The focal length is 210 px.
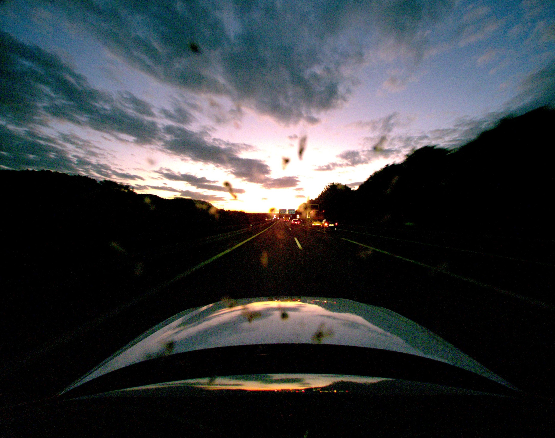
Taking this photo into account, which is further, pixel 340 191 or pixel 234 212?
pixel 340 191

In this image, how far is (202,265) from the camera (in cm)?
683

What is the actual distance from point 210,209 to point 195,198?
0.97 meters

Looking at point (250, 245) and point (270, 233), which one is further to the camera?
point (270, 233)

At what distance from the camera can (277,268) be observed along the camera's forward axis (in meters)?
6.62

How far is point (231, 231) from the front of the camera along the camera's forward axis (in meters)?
15.1

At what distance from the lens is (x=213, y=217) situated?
14176mm

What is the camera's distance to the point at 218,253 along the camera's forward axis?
9.93 metres

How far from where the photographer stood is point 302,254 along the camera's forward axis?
8.96 metres

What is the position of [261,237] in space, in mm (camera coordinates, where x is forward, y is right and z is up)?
(18593, -1769, -1699)

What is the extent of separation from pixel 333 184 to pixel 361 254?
71.4 metres

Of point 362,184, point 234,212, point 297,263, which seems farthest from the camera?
point 362,184

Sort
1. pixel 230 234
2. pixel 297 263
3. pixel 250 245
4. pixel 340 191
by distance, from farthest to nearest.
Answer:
pixel 340 191 > pixel 230 234 > pixel 250 245 > pixel 297 263

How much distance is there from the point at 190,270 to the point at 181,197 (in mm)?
5807

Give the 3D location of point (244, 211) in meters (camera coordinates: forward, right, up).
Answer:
(22.16, -3.90, 0.65)

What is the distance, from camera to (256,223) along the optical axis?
91.2ft

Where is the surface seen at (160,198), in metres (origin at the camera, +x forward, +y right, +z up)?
(9.64, -5.64, 0.89)

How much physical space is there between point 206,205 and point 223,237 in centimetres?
211

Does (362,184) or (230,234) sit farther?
(362,184)

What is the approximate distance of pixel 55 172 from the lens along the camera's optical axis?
79070 mm

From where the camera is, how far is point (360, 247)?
35.0ft

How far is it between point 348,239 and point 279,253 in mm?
7760

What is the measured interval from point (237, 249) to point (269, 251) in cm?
197
